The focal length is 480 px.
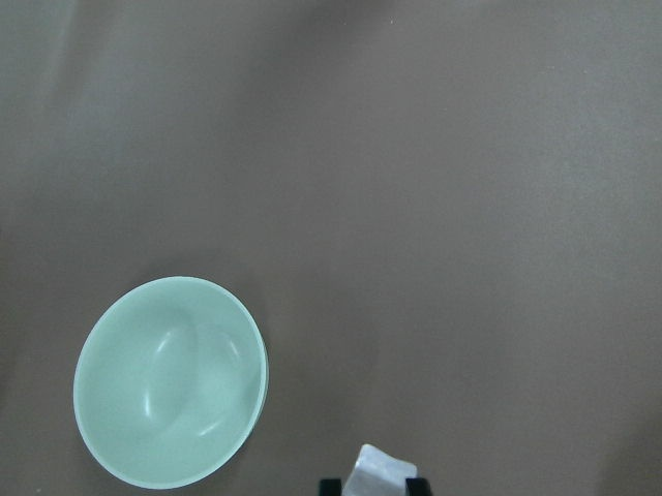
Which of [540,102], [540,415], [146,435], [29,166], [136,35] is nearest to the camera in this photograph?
[540,415]

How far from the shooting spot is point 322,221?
1.285 ft

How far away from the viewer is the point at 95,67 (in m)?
0.484

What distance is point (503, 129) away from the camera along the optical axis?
0.391 m

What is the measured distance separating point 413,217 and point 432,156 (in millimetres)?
56

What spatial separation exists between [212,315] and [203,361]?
39 mm

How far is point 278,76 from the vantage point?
44.4 centimetres

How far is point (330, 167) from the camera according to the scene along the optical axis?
406 millimetres

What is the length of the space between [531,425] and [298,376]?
16.4 cm

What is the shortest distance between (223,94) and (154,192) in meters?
0.112

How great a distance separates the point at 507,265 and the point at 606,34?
8.76 inches

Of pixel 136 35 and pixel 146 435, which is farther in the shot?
pixel 136 35

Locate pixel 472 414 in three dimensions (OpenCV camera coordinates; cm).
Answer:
(9.6, 11.6, 32.9)

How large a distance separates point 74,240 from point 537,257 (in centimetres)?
38.8

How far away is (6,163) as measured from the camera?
0.465 meters

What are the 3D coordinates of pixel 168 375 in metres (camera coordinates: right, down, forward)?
(-0.125, 0.099, 0.365)

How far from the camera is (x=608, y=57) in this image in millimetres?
395

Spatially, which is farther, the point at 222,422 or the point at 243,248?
the point at 243,248

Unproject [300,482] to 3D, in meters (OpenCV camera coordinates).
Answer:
(-0.022, 0.165, 0.334)

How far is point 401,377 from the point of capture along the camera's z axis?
0.344m

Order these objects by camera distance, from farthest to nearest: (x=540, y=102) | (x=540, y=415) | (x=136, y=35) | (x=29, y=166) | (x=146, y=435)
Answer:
1. (x=136, y=35)
2. (x=29, y=166)
3. (x=540, y=102)
4. (x=146, y=435)
5. (x=540, y=415)

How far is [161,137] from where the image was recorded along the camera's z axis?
17.49 inches
